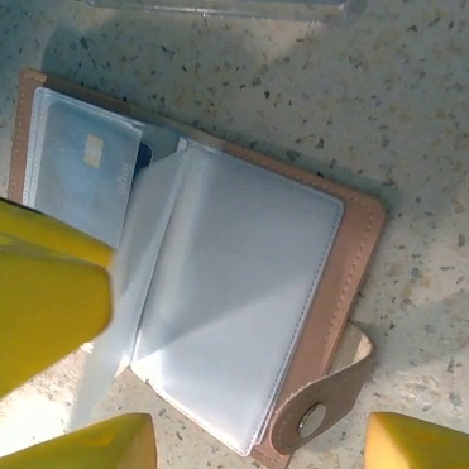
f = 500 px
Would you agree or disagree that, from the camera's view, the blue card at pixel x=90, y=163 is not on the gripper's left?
disagree
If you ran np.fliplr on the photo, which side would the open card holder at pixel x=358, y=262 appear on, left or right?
left
